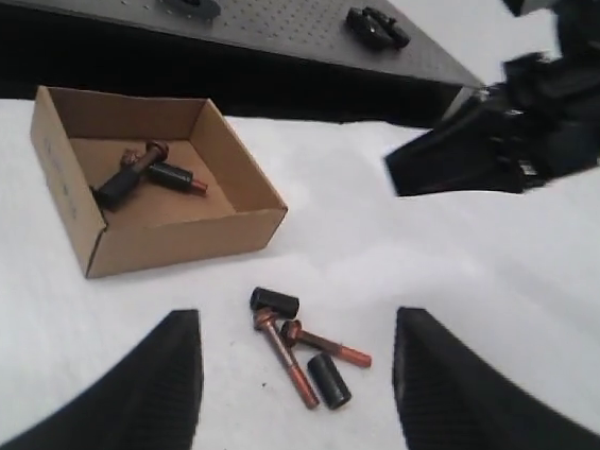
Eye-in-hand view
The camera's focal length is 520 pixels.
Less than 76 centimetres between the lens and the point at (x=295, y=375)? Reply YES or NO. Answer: YES
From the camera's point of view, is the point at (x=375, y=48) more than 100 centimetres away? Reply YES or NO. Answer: NO
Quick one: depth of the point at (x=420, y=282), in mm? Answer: Looks like 504 millimetres.
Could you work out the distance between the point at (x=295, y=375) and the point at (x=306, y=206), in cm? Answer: approx 19.7 centimetres
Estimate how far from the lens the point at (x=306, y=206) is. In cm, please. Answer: 51.1 centimetres or so.
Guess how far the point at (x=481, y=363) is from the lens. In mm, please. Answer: Approximately 92 millimetres.
